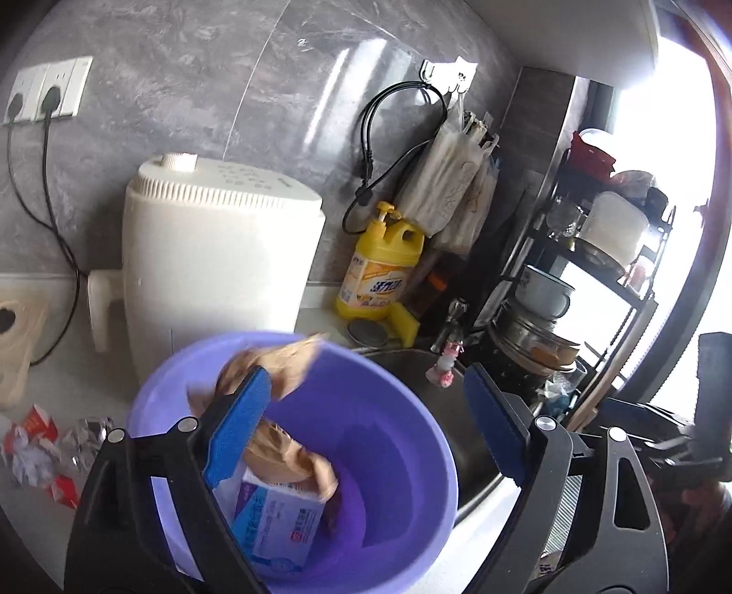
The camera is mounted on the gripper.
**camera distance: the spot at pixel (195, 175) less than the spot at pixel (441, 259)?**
Yes.

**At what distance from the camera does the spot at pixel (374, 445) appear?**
That's 20.9 cm.

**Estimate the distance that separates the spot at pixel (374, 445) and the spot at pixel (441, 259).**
My estimate is 52.3 cm.

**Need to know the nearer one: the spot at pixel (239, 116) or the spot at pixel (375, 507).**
That would be the spot at pixel (375, 507).

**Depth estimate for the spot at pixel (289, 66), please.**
The depth is 30.2 cm.

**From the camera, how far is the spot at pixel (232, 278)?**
That's 20.9 cm.

